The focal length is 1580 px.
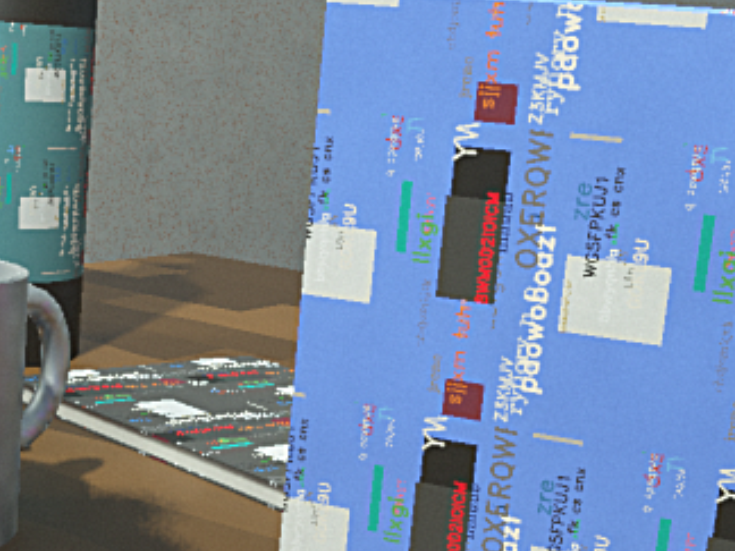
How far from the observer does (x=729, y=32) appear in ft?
0.914

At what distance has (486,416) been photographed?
0.300 metres

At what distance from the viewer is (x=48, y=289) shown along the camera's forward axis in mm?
722

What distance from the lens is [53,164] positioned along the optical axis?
71.3 cm

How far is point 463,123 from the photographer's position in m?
0.296

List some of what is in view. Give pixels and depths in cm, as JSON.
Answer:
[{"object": "box", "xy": [568, 425], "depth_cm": 29.5}]

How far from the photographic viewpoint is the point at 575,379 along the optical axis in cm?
29.4
